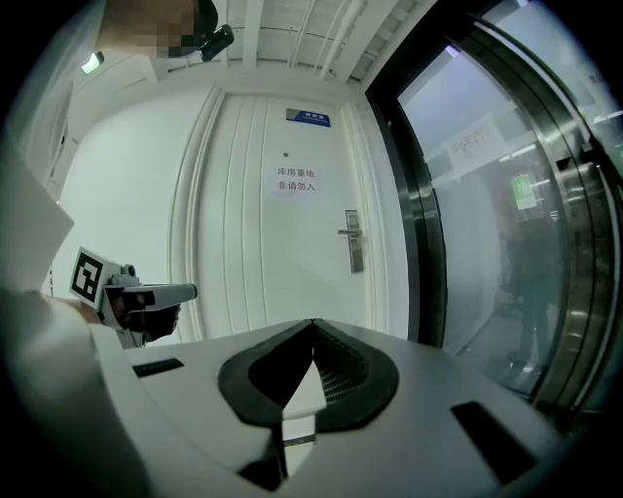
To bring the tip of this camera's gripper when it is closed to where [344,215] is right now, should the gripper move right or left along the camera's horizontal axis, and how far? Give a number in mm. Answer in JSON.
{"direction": "right", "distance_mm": 169}

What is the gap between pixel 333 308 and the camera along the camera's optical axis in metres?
0.689

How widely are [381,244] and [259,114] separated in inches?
41.10

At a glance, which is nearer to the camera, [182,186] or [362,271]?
[182,186]

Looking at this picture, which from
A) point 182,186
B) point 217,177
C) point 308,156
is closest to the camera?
point 182,186

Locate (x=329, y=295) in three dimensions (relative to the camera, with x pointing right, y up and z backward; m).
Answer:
(0.078, -0.234, -0.691)

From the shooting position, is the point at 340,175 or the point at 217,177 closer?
the point at 217,177

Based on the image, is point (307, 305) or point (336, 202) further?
point (336, 202)

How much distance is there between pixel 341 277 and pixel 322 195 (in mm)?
427

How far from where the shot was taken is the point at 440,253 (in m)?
0.710

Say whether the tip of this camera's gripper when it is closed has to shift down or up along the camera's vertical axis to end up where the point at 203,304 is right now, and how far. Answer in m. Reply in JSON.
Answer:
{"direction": "down", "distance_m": 0.195}

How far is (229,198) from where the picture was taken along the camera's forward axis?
599 millimetres

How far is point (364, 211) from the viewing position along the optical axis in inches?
30.11

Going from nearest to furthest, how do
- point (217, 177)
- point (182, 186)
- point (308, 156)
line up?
point (182, 186) → point (217, 177) → point (308, 156)

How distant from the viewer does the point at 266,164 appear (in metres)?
0.661

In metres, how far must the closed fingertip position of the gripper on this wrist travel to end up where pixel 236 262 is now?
0.579

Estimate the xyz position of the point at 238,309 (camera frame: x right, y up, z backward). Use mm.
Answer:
(-325, -270, -564)

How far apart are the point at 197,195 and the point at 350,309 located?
91.9 cm

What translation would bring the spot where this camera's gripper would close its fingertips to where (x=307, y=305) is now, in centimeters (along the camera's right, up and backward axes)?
(-2.3, -22.1, -54.8)

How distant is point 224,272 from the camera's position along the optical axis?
0.566 m

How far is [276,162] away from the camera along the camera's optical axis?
67.8cm

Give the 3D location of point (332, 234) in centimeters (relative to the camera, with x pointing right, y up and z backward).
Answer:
(9.5, 6.1, -72.7)

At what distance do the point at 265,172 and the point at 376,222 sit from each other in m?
0.630

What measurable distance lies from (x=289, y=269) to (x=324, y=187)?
459 mm

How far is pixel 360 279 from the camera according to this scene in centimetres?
74.8

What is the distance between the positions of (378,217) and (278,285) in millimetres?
622

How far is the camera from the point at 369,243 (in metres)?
0.753
